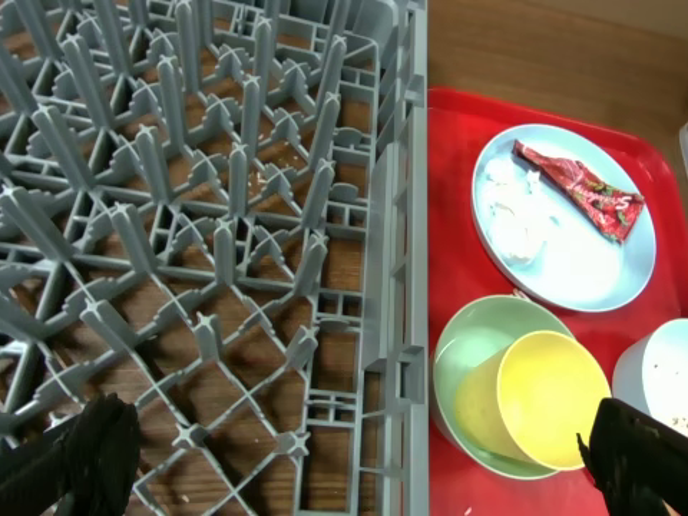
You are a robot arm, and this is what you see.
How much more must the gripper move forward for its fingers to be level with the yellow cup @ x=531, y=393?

Something like 177 mm.

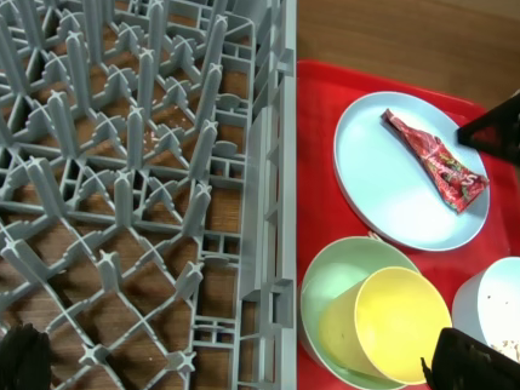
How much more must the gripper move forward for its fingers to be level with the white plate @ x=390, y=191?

Something like 306 mm.

